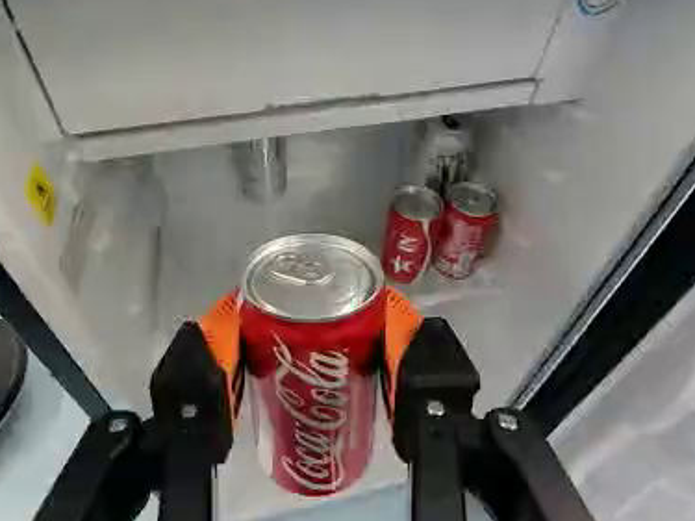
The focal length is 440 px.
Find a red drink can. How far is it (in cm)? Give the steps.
Location: (469, 212)
Endpoints: (456, 279), (478, 184)
Size in the image = √((478 - 456)² + (279 - 184)²) = 98 px
Real size ≈ 11.2 cm
Depth = focal length · real size / size in the image = 440 · 11.2 / 98 = 50.3 cm
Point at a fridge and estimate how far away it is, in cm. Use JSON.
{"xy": [50, 25], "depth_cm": 22.5}
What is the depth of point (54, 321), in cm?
26.8
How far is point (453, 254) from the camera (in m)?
0.495
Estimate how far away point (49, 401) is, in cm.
81.1
